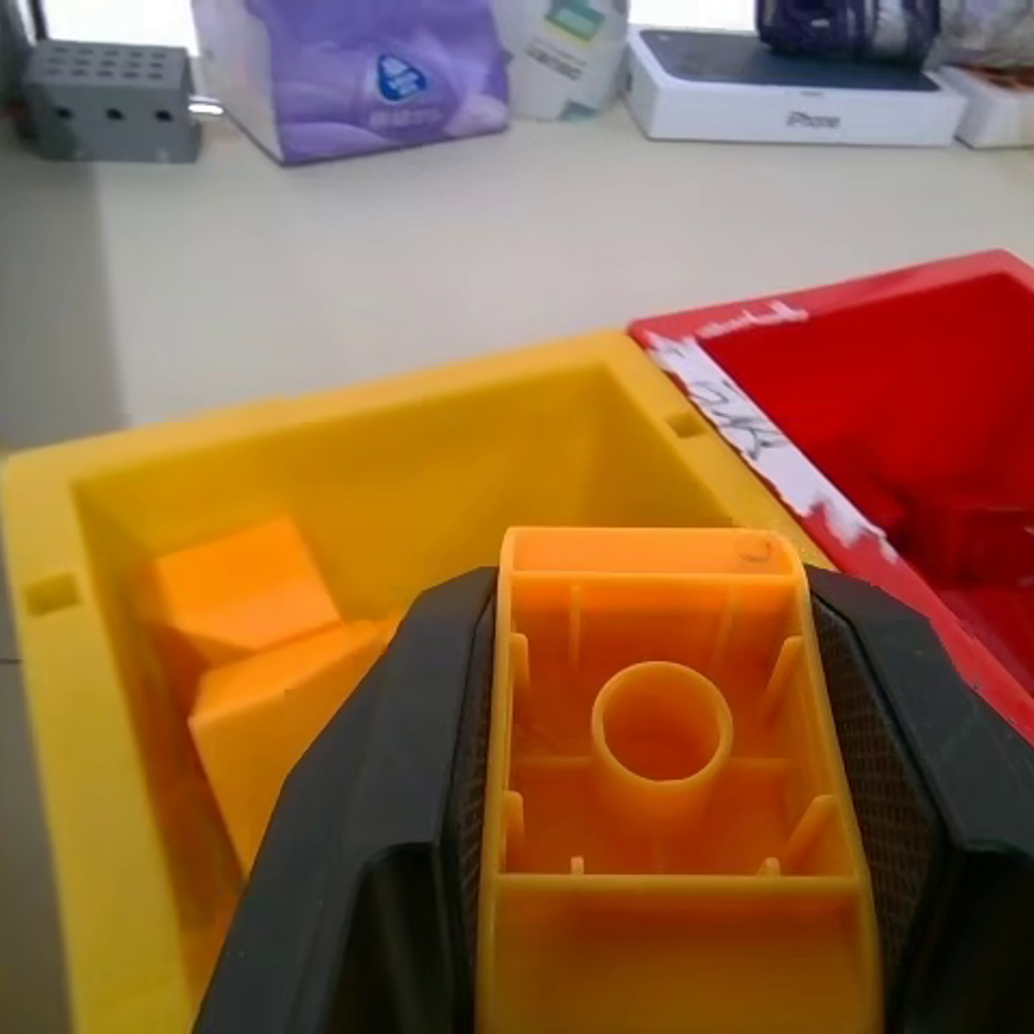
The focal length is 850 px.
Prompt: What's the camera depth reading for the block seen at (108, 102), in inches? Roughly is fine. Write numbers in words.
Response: Fourteen inches

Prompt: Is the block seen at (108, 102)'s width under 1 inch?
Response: Nope

